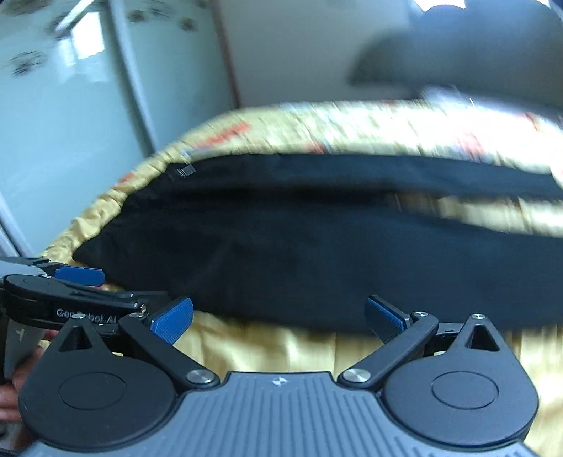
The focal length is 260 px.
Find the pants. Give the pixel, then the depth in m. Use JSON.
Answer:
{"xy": [300, 253], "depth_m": 0.245}

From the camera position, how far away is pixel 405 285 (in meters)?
0.199

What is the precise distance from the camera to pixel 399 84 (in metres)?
1.247

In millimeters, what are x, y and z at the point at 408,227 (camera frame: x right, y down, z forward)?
(126, -2, 244)

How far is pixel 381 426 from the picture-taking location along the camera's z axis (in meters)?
0.037

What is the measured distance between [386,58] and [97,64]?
1.425m

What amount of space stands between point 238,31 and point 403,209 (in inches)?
67.63

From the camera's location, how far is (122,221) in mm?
351

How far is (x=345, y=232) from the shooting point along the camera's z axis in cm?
25.5

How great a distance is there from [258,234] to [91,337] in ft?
0.718

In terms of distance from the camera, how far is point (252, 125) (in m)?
0.625

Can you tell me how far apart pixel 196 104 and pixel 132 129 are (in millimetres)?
435

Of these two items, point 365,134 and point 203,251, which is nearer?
point 203,251

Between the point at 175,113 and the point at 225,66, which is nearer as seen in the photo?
the point at 175,113

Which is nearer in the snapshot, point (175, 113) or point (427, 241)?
point (427, 241)

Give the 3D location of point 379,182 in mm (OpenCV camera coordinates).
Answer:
(117, -56, 300)

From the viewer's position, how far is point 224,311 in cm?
21.5

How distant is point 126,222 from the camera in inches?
13.49
